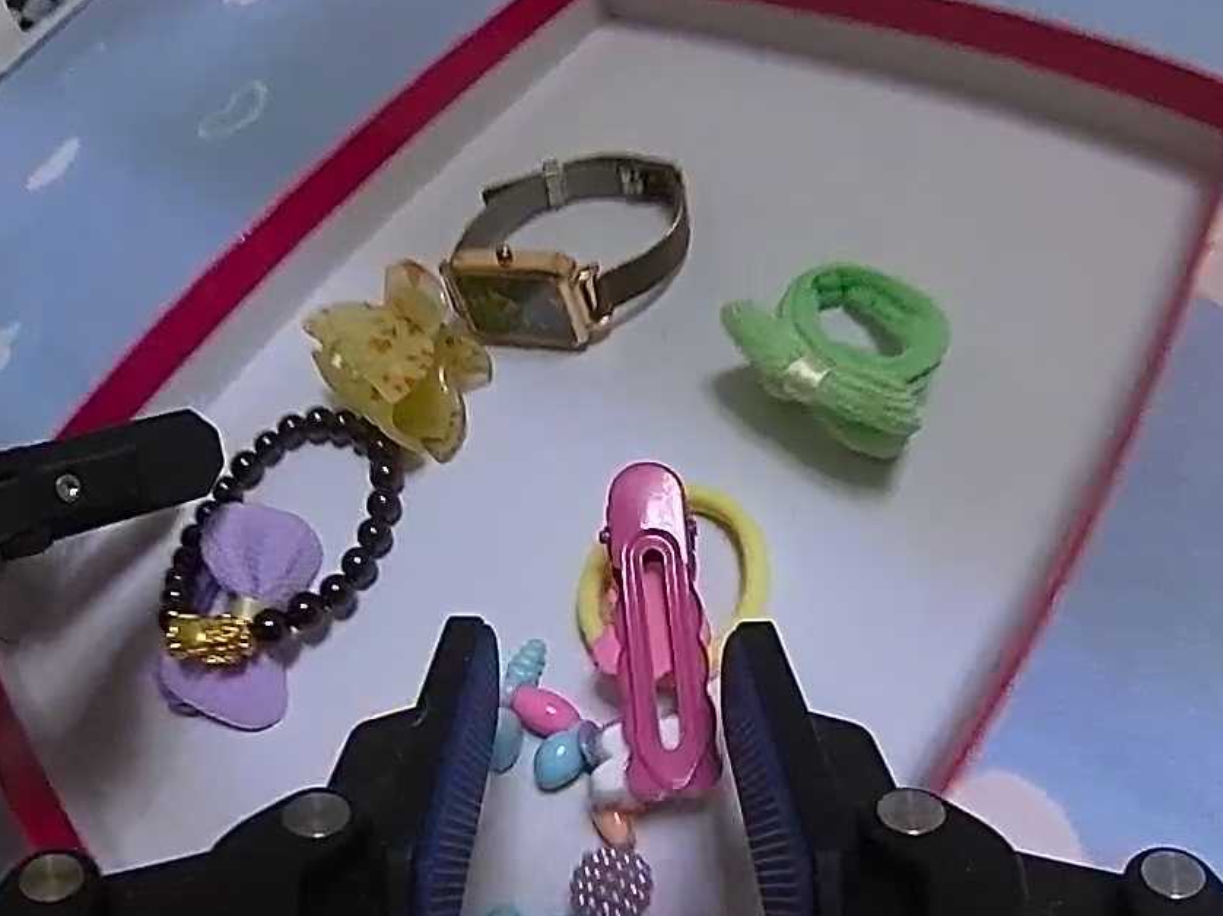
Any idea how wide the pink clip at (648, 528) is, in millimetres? 17 mm
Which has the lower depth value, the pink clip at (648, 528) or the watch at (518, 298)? the pink clip
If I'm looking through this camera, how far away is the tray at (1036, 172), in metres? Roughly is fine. 0.20 m
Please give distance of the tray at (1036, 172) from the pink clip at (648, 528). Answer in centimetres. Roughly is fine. 13 cm
